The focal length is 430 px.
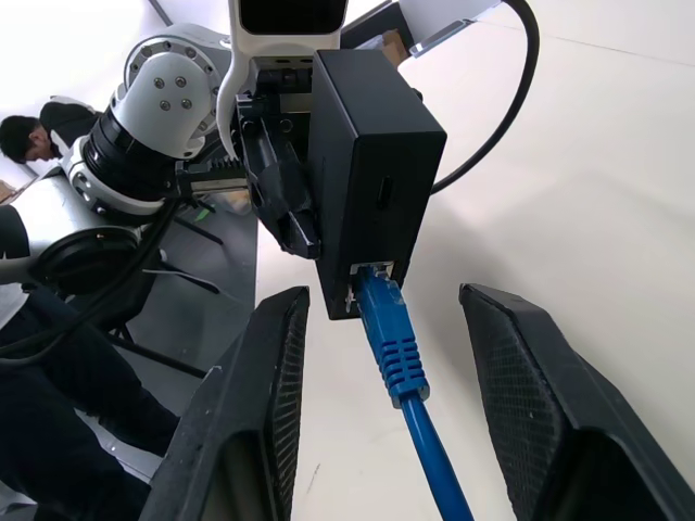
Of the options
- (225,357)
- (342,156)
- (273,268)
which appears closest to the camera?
(225,357)

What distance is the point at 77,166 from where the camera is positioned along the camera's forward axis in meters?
0.245

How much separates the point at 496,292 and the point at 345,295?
0.136ft

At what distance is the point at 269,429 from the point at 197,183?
182mm

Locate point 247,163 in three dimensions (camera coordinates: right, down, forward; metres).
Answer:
(-0.033, -0.034, 0.150)

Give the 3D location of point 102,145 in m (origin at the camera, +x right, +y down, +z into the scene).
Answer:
(-0.135, -0.064, 0.240)

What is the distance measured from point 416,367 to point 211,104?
0.189 metres

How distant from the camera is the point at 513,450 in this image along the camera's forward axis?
74 mm

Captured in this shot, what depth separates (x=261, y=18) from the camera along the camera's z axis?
6.11 inches

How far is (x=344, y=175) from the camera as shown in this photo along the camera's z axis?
93 millimetres

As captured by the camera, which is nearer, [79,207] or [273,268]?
[79,207]

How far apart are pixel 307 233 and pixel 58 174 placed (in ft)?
0.750

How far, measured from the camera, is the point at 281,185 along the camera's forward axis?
125mm

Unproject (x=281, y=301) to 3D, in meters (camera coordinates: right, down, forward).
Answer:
(-0.012, 0.008, 0.087)

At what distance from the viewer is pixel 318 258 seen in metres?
0.124

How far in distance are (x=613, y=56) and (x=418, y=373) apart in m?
0.362

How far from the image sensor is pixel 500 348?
0.078 meters

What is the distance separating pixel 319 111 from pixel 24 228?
231 millimetres

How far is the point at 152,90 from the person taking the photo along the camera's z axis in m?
0.217

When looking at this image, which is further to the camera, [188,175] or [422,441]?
[188,175]

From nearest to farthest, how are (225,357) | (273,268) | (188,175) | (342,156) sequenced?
(225,357), (342,156), (188,175), (273,268)

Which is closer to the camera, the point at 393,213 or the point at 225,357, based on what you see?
the point at 225,357

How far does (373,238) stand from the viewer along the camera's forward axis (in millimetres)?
104
